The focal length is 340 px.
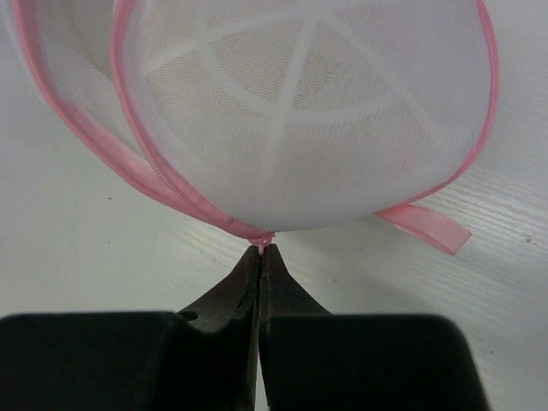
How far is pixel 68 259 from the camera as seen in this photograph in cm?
28.4

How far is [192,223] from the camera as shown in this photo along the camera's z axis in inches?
9.62

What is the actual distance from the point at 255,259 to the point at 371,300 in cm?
10.9

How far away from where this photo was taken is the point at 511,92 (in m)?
0.181

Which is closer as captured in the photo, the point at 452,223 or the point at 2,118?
the point at 452,223

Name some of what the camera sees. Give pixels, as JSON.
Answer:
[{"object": "bag", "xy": [300, 119]}]

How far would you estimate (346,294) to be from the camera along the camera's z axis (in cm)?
20.8

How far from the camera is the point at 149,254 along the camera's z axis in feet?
0.843

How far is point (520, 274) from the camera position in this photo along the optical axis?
0.178 m

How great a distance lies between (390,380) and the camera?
0.030m

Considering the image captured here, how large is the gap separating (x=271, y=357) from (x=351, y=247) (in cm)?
18.2

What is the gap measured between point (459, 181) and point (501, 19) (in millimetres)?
90

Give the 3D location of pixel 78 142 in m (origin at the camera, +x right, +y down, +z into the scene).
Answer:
(-0.166, -0.055, 0.282)

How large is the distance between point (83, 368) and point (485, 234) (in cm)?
20.2

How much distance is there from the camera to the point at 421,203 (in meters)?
0.194

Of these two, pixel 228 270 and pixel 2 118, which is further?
pixel 2 118

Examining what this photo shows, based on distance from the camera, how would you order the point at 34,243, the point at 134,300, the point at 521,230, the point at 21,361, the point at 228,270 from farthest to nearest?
the point at 34,243 → the point at 134,300 → the point at 228,270 → the point at 521,230 → the point at 21,361

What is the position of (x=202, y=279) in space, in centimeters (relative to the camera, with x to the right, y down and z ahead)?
(-5.2, 5.1, 24.1)
